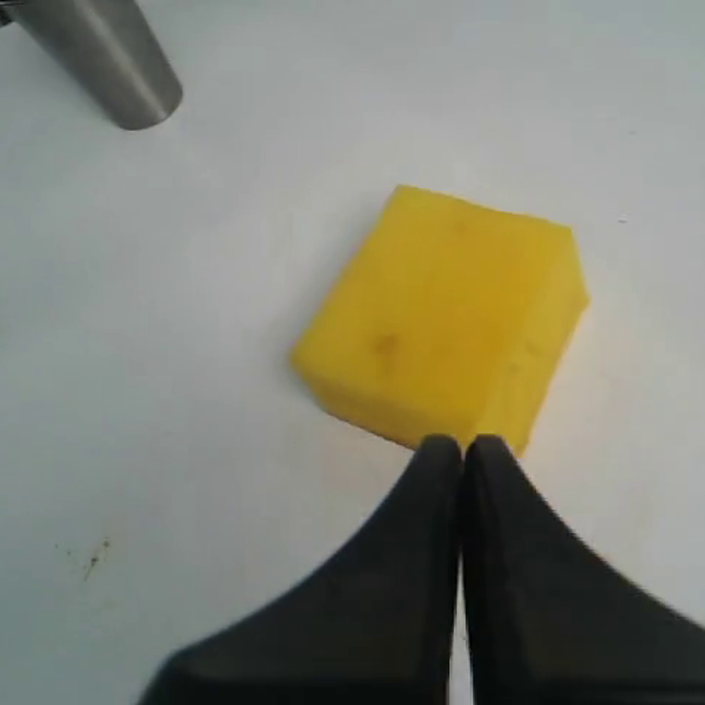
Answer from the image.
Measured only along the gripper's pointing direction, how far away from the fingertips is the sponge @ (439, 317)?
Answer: 0.214 m.
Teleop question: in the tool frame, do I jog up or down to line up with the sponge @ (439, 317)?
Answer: Down.
